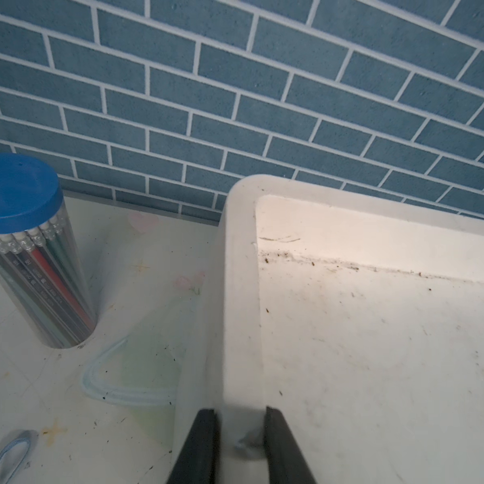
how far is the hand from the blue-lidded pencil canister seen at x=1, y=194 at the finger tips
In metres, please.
0.212
